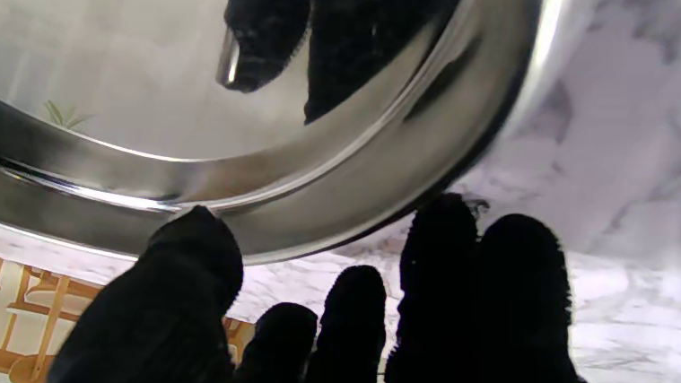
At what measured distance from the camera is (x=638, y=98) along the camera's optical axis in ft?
0.266

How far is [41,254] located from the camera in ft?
1.096

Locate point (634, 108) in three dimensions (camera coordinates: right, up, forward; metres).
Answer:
(0.047, 0.013, 0.084)

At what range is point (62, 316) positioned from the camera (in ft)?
2.278

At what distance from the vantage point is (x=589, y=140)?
3.68 inches

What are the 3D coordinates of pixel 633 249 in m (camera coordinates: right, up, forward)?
(0.075, -0.015, 0.131)

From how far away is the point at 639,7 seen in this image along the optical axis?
66 millimetres

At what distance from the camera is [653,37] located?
0.070 meters

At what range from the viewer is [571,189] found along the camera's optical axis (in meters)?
0.109

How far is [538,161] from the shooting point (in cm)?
10.2

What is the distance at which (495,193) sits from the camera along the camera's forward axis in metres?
0.110

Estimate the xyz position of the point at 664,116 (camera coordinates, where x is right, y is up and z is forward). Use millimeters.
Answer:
(51, 12, 84)
